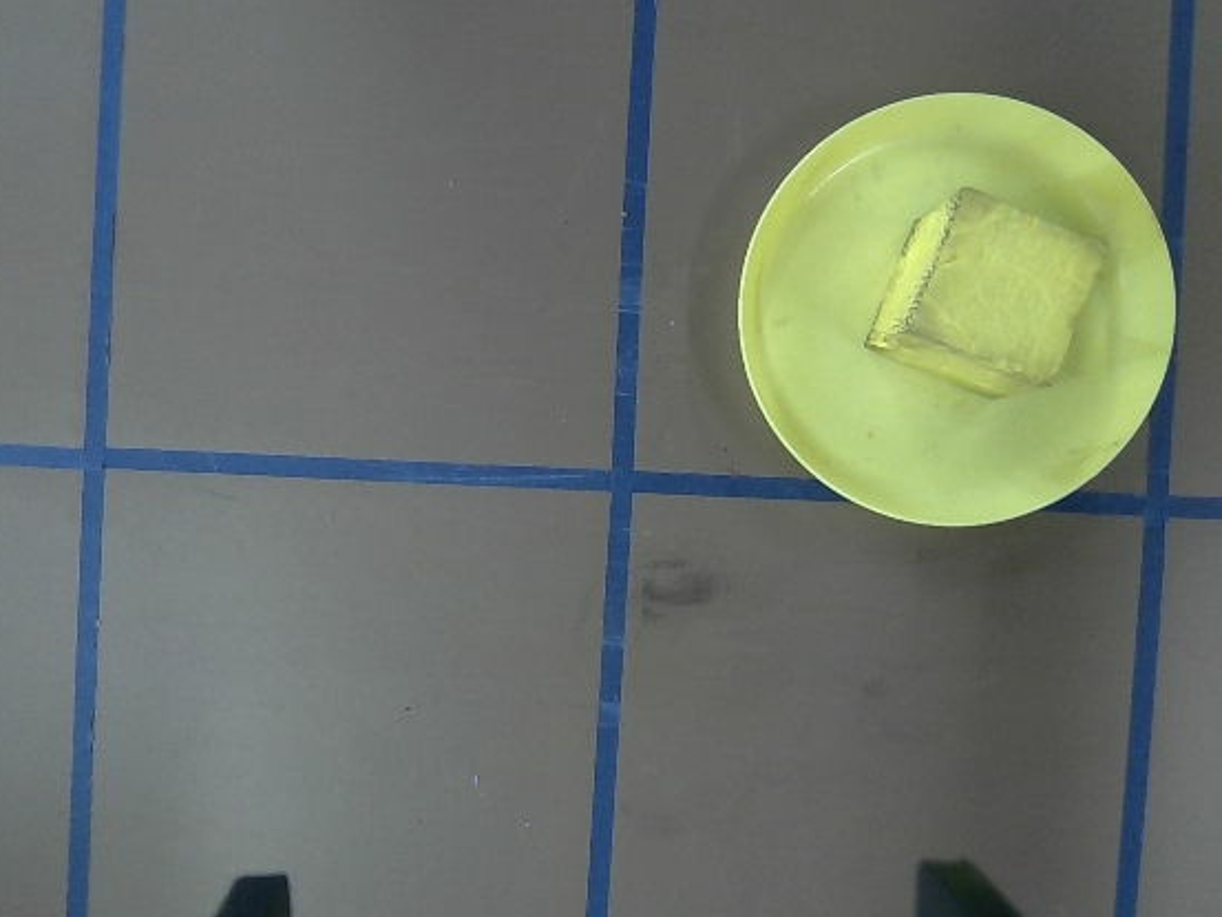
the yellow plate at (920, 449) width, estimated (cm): 18.3
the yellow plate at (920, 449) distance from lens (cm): 45.3
